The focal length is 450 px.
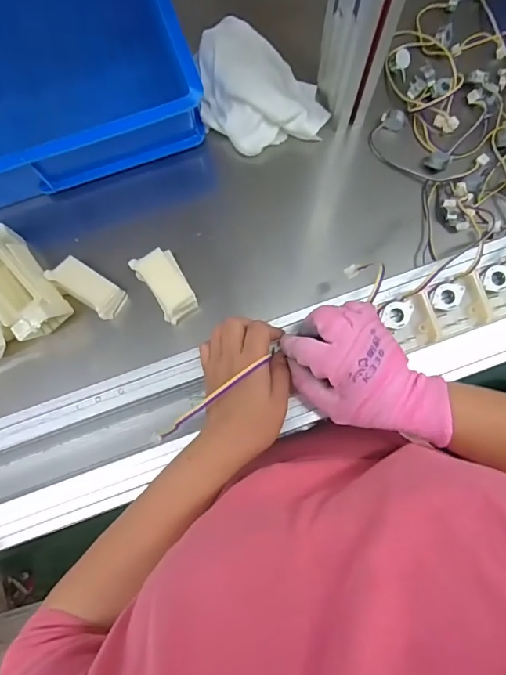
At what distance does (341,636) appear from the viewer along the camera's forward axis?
0.673 feet

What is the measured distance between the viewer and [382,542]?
9.43 inches

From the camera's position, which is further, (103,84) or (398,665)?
(103,84)

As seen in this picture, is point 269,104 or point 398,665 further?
point 269,104

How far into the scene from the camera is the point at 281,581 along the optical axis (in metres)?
0.234

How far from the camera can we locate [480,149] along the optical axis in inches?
23.63

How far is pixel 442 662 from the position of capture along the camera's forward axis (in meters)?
0.186

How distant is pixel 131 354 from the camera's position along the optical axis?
59.1 cm

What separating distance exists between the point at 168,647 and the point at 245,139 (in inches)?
21.45

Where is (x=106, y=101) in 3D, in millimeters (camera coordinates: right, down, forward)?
(-214, -344, 660)

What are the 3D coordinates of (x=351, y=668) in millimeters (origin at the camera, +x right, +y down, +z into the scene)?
(42, 141, 193)

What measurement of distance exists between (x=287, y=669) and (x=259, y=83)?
589 millimetres

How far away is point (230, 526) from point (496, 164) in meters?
0.555

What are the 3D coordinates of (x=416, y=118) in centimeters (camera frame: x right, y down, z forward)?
(21.8, -29.2, 60.4)

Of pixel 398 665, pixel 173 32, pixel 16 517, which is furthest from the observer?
pixel 173 32

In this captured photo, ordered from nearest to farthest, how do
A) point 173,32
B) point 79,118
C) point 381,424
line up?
point 381,424 → point 173,32 → point 79,118

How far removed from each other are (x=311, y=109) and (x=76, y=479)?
52.0cm

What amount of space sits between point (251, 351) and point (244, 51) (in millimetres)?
416

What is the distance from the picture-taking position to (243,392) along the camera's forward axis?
1.228ft

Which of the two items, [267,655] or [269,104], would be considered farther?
[269,104]

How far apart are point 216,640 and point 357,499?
4.39 inches

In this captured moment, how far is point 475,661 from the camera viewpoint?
0.182 m

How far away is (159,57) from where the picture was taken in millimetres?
656
